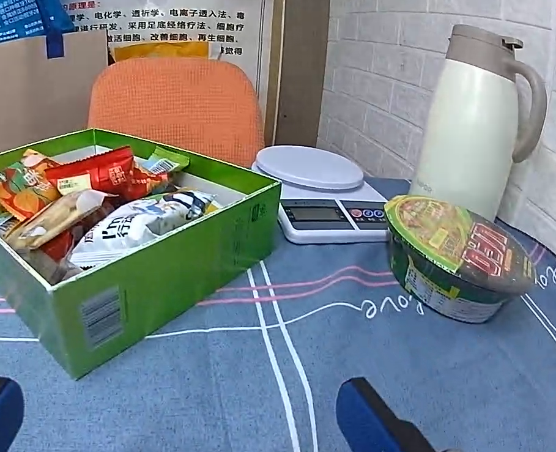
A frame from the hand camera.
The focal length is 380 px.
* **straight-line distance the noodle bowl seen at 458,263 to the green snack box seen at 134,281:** 24 cm.
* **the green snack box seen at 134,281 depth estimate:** 20 cm.
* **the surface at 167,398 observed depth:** 19 cm.
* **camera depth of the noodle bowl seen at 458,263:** 28 cm.
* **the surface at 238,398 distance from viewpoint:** 20 cm.
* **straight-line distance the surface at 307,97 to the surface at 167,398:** 106 cm.
